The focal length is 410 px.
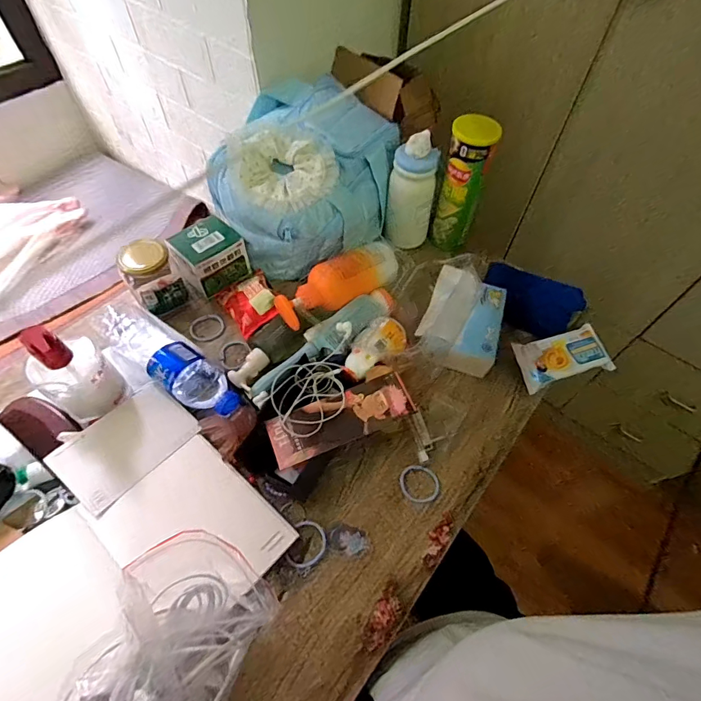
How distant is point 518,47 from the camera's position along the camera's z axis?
692mm

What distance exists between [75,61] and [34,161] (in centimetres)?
28.0

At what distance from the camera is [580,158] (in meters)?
0.782

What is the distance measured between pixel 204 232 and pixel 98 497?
38.0 centimetres

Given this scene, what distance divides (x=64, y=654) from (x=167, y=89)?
89.3 centimetres

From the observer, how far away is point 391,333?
1.861 feet

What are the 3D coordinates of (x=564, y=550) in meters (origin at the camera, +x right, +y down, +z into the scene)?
(0.609, 0.569, 1.133)

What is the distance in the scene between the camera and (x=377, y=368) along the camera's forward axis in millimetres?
551

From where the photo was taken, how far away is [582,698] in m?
0.193

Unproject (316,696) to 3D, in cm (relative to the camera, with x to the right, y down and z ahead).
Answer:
(-3.2, 33.7, 40.3)

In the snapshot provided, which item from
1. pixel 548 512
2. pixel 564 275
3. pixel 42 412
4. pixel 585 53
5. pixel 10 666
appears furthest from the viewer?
pixel 548 512

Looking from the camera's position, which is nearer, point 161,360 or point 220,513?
point 220,513

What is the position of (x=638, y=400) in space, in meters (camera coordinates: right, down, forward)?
(0.748, 0.130, 1.024)

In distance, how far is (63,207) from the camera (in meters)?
1.009

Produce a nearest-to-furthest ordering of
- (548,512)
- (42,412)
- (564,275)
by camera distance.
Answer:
(42,412)
(564,275)
(548,512)

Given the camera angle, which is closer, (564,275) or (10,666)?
(10,666)

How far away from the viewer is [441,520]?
48.9 centimetres

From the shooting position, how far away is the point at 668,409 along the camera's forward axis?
977 mm

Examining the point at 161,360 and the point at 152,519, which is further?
the point at 161,360

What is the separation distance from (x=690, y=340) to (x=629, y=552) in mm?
696

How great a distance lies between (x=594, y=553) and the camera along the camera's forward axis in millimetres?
1131

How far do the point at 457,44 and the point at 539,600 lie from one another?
132.2cm

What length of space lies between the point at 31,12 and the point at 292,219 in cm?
91.9
